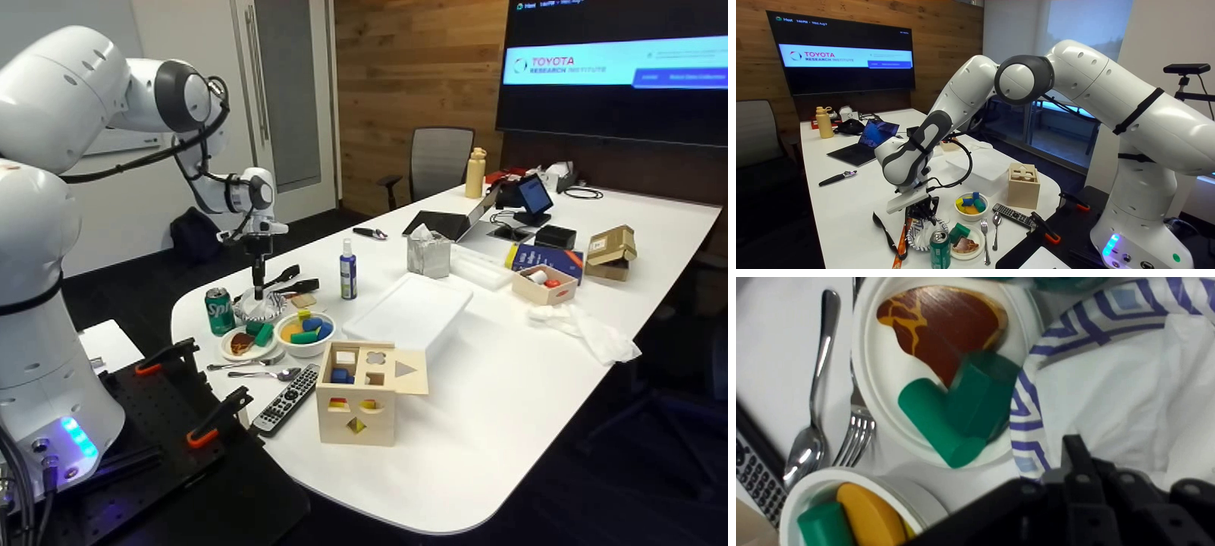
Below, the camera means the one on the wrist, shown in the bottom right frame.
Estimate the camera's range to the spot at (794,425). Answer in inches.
Somewhere near 14.6 inches.
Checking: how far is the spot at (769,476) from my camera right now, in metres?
Looks like 0.372 metres.
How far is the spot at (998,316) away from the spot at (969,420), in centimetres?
That's roughly 6.5 centimetres.
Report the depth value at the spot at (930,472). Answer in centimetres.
30.2 centimetres.
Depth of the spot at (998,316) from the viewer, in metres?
0.235 metres or so.
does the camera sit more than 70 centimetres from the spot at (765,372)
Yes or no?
no
